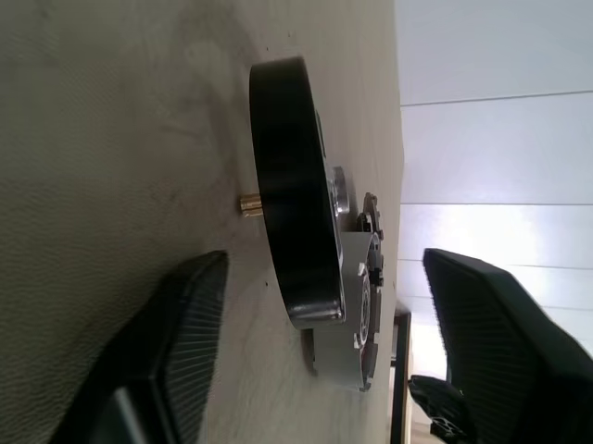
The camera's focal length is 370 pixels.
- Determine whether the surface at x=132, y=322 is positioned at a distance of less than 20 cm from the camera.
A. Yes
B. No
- A. Yes
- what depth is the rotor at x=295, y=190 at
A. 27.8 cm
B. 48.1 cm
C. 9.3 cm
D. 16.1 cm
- C. 9.3 cm
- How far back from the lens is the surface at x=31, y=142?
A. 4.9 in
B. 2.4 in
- B. 2.4 in
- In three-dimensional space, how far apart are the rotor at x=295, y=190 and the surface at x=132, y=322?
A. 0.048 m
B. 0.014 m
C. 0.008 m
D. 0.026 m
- A. 0.048 m
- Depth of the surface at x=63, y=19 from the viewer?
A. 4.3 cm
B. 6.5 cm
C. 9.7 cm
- B. 6.5 cm
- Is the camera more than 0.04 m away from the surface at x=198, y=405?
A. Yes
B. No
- A. Yes
